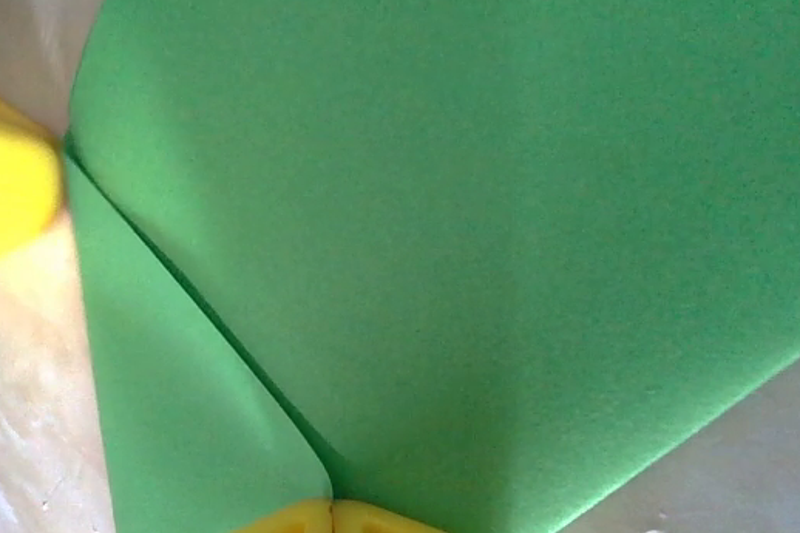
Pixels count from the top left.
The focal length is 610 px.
What's the sideways correction so the jaws line up with the green paper @ (484,234)? Use a full sentence.
I need to move sideways to line up with the green paper @ (484,234), and the move is 1.8 centimetres right.
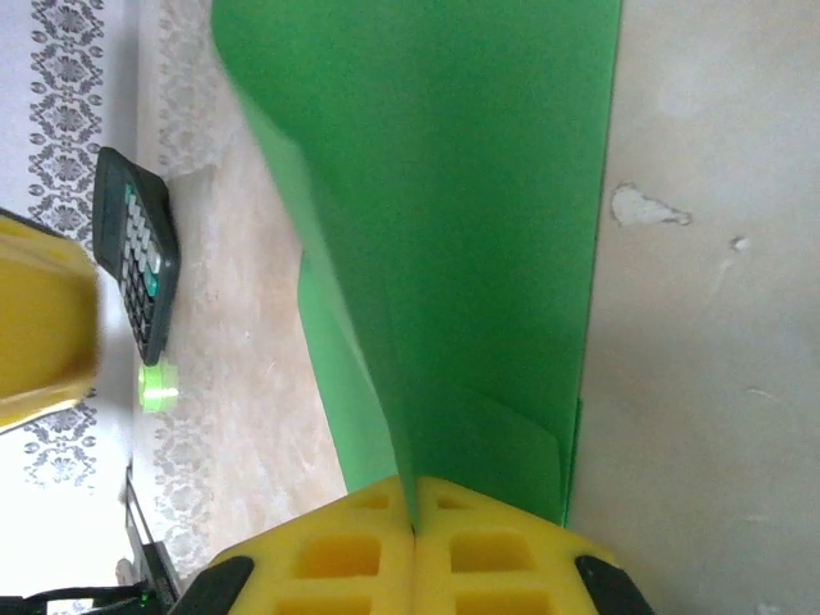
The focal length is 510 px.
What's the sideways correction so the jaws line up with the sheet @ (447,191)? Use a full sentence.
I need to move sideways to line up with the sheet @ (447,191), and the move is 0.7 centimetres right.
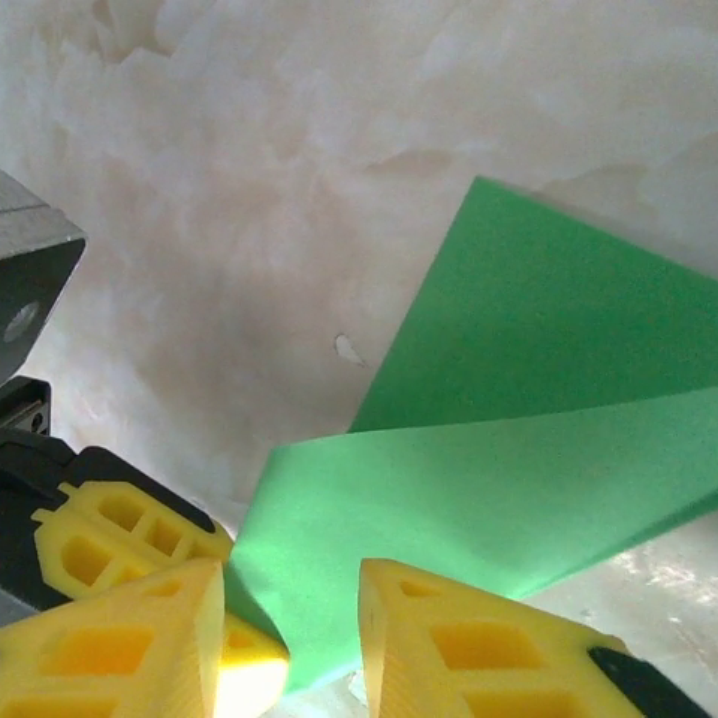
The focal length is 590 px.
What's the sideways correction so the jaws line up with the paper @ (528,448)? Use a full sentence.
I need to move sideways to line up with the paper @ (528,448), and the move is 4.7 centimetres right.
